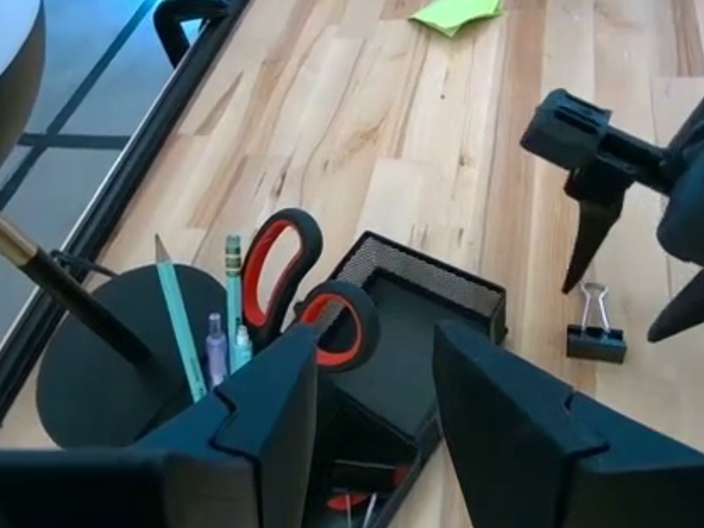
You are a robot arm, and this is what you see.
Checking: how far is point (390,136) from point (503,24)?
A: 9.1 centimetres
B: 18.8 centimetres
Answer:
B
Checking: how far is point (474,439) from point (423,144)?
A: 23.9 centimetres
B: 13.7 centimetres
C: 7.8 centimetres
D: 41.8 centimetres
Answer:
D
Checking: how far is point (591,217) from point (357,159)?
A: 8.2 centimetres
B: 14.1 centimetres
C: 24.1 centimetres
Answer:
C
